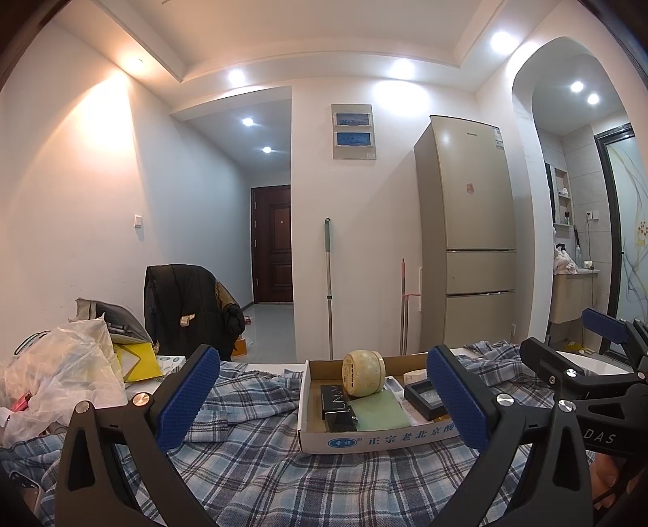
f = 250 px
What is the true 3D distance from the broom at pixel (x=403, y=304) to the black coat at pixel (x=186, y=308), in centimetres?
They're about 134.8cm apart.
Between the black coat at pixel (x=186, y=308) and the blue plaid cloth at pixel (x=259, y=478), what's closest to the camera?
Looks like the blue plaid cloth.
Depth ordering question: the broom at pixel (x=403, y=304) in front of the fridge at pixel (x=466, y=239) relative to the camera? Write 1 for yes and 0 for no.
0
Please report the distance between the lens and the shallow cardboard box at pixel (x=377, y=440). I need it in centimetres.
The shallow cardboard box at pixel (x=377, y=440) sits about 22.6cm away.
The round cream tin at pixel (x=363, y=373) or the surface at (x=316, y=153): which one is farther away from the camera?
That would be the surface at (x=316, y=153).
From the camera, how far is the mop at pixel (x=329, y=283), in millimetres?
The mop at pixel (x=329, y=283) sits about 1760mm away.
